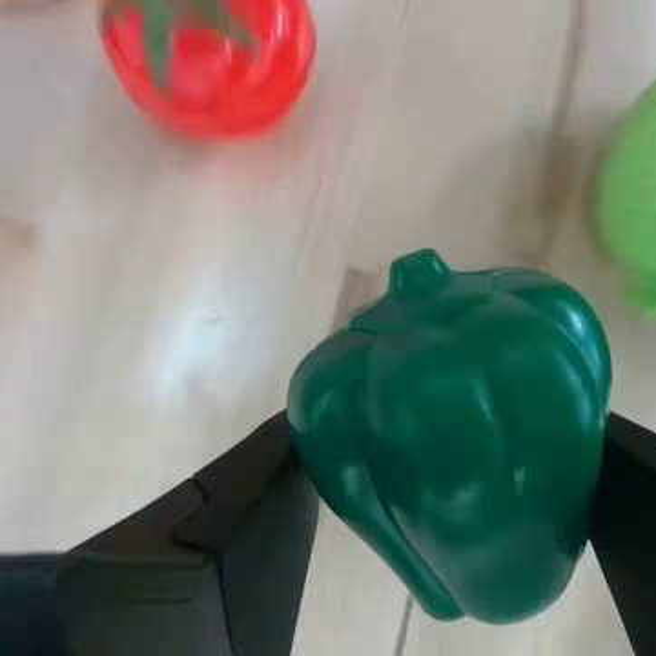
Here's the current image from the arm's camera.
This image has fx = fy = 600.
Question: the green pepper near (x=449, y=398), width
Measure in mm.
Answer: 46

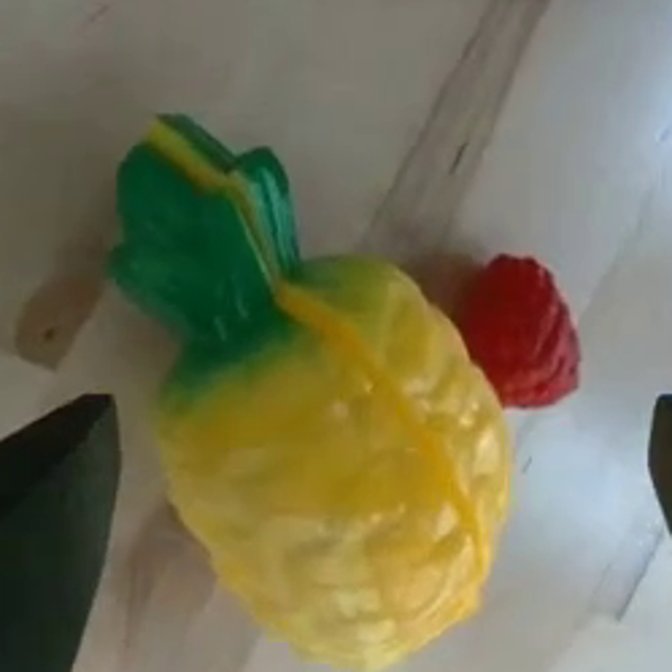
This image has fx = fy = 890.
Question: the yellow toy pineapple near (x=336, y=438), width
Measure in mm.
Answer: 42

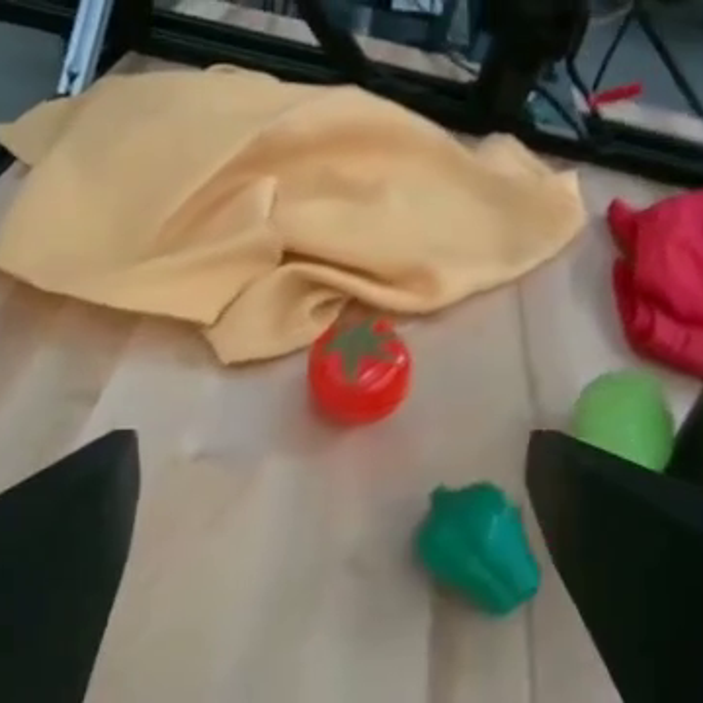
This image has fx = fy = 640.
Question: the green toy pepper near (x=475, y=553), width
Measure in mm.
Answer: 43

